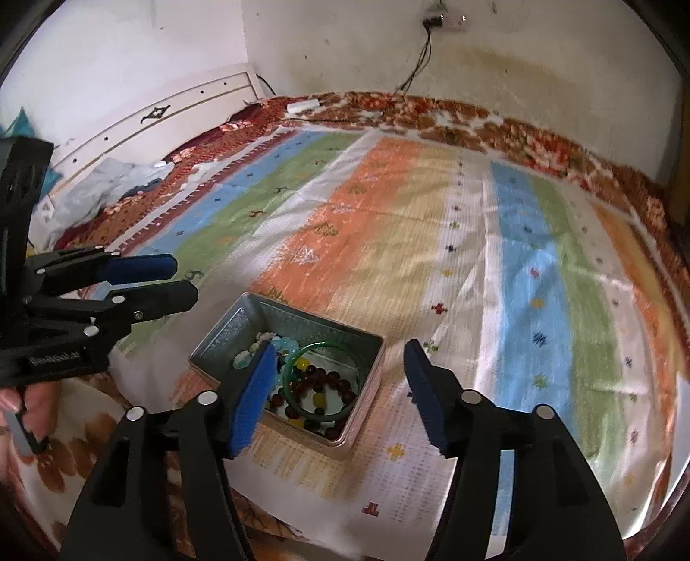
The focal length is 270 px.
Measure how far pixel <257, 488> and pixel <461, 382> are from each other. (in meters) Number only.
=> 0.211
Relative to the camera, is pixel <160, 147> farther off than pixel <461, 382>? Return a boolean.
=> True
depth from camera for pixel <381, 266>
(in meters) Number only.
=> 0.349
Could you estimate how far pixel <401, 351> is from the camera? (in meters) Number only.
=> 0.257
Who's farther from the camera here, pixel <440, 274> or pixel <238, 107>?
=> pixel <238, 107>
